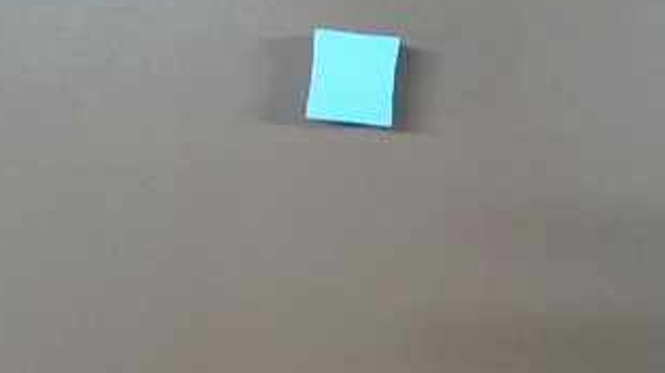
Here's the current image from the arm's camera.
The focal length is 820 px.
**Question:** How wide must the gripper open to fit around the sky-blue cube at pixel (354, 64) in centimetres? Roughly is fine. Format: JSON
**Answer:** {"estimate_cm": 6}

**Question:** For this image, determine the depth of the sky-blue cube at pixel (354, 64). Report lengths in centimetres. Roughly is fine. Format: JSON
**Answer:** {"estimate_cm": 56}

